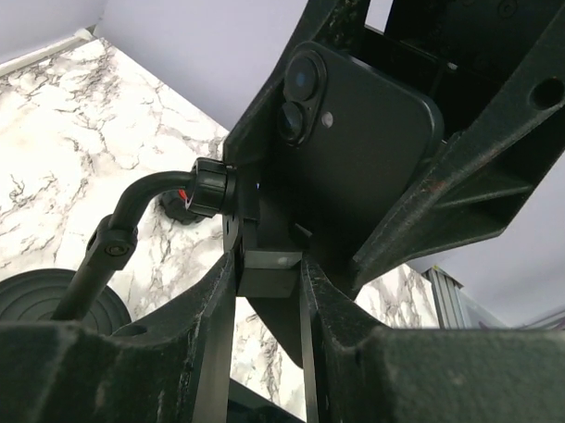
Question: What distance is the point at 75,31 from the camera at, in inches? A rough figure will do. Number only.
Answer: 20

Question: Which is nearer in depth, the point at 232,230 or the point at 432,277?
Answer: point at 232,230

Question: Range to the point at 69,192, in inches? A rough figure will do. Number only.
Answer: 14

Question: Find the depth of the point at 365,49. Answer in inches. A rough figure will do. Number only.
Answer: 7

Question: Let me know the depth of the point at 514,152. Answer in inches. A rough figure will do. Number only.
Answer: 5

Question: Is the point at 546,50 less than 2 inches out from the lens? Yes or no?
Answer: No.

